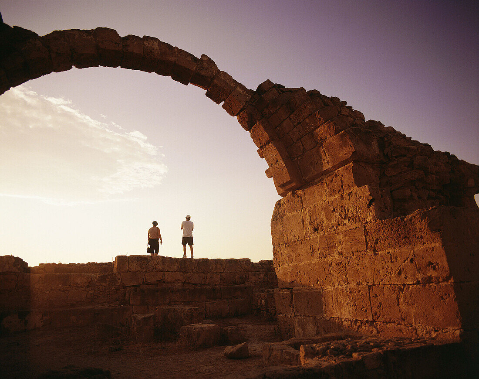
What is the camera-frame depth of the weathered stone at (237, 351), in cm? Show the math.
Edge pixels: (223, 353), (248, 349)
Physical span across the line of sight ~ 32.1 cm
Apparent span = sqrt((248 - 223)**2 + (353 - 349)**2) = 25 px
Focal length ~ 300 px
Distance = focal length * physical span / apparent span = 300 * 32.1 / 25 = 385.2 cm
